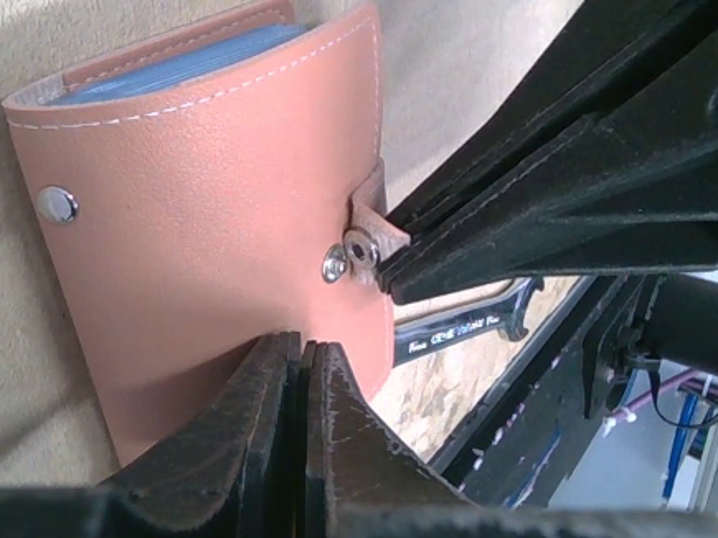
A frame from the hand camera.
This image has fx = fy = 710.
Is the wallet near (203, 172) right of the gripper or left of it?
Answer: left
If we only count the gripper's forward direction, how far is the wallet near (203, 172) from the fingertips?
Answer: 0.6 cm
